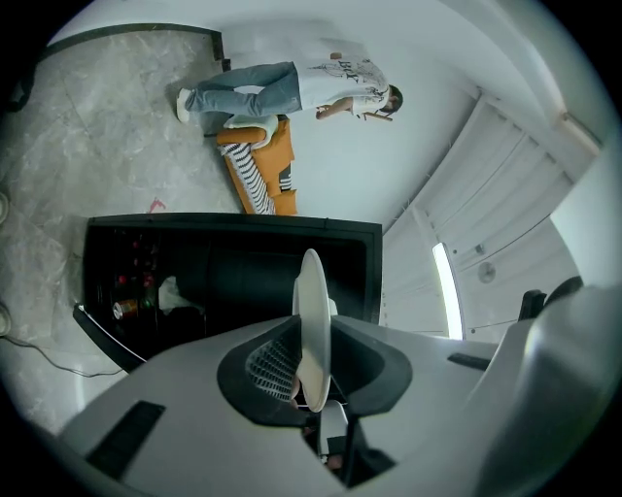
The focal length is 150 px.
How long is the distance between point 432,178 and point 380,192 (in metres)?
0.838

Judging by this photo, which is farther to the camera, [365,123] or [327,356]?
[365,123]

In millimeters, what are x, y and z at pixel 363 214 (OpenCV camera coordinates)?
(1011, -594, 2661)

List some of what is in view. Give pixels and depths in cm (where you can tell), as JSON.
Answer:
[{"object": "plate", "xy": [313, 321], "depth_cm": 9.8}, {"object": "fridge", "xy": [234, 277]}]

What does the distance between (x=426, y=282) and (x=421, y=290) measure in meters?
0.173

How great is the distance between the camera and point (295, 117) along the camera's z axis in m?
1.282

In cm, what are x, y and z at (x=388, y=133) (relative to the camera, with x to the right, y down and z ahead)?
(91.8, -132.8, 136.8)

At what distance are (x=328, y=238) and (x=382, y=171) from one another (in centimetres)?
214.8

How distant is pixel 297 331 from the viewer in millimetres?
102

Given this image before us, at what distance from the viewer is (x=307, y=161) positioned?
5.838 feet

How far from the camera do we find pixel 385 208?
249.2 centimetres

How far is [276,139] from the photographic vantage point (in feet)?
3.620

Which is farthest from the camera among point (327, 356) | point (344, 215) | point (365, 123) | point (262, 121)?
point (344, 215)

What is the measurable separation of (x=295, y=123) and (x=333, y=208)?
1516 millimetres

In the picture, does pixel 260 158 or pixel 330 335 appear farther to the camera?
pixel 260 158

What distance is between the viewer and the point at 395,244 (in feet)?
9.727

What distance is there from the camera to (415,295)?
2195mm

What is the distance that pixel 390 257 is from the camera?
10.222 feet
